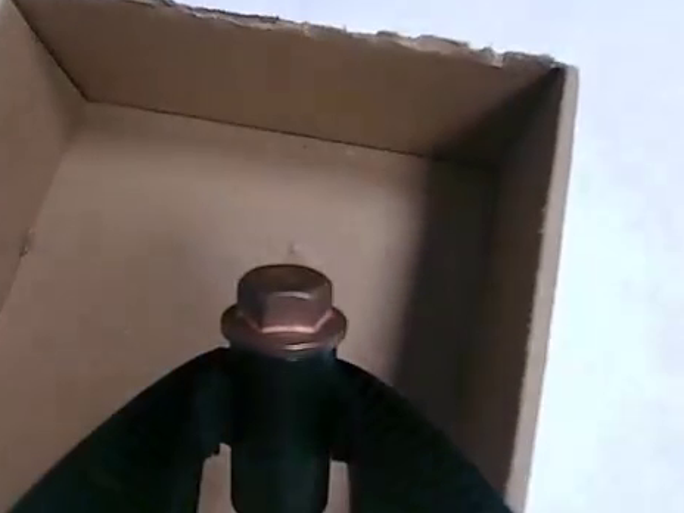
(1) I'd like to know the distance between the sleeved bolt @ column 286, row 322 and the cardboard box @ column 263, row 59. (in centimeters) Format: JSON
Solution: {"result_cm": 9.2}
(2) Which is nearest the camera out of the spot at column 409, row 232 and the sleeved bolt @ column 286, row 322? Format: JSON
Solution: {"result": "sleeved bolt @ column 286, row 322"}
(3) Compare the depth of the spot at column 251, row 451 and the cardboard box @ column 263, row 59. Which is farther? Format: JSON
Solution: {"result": "cardboard box @ column 263, row 59"}
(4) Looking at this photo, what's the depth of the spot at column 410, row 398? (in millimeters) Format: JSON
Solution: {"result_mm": 186}
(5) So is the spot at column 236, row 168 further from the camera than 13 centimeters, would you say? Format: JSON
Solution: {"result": true}
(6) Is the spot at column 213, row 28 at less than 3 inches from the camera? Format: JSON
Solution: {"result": false}
